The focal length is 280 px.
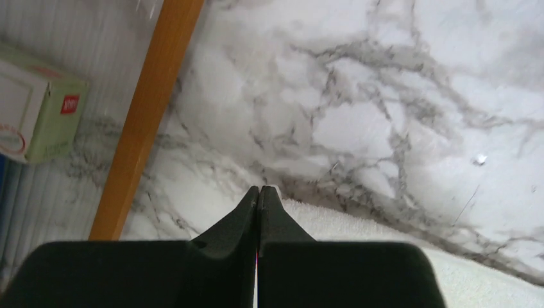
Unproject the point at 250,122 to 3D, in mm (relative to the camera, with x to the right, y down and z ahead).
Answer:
(-17, -25, 198)

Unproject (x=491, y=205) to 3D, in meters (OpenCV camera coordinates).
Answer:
(0.162, 0.036, 0.205)

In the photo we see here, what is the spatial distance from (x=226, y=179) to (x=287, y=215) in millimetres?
118

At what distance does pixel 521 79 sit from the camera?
18.0 centimetres

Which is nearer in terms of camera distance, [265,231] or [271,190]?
[265,231]

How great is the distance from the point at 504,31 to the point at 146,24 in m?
0.229

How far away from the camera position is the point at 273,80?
189 mm

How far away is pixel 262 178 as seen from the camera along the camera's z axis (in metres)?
0.209

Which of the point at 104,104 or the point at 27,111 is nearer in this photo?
the point at 27,111

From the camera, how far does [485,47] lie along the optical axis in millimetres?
176

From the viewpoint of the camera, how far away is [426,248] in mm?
217

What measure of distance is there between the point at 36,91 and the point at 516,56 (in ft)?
0.945

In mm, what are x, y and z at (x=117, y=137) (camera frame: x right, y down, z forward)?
(-116, -15, 205)

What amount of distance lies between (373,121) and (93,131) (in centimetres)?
20.3

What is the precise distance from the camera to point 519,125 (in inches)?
7.40

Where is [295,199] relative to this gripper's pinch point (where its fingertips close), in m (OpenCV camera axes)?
(0.023, 0.014, 0.063)

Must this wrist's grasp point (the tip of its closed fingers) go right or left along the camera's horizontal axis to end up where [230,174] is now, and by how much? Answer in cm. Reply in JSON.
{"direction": "left", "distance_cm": 2.6}

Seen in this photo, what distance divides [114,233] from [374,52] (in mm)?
223

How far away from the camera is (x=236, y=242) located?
7.5 cm

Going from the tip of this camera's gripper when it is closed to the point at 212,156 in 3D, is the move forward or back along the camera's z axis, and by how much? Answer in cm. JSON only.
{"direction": "forward", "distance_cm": 5.8}

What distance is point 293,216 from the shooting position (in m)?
0.216

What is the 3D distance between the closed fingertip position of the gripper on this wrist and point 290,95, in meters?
0.076

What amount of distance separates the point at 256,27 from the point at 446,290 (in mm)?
253

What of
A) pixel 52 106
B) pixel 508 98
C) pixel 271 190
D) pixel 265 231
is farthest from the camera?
pixel 508 98

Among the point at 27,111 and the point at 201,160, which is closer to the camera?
the point at 27,111

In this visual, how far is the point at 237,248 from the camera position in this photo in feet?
0.228

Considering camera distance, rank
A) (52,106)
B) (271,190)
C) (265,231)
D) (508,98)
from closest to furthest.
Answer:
1. (265,231)
2. (271,190)
3. (52,106)
4. (508,98)
